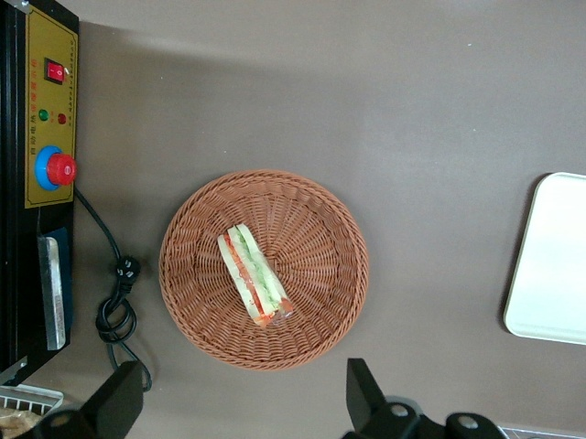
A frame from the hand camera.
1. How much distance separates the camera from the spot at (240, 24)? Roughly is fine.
50 cm
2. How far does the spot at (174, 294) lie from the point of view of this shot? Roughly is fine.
51 cm
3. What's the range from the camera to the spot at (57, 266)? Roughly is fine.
45 cm
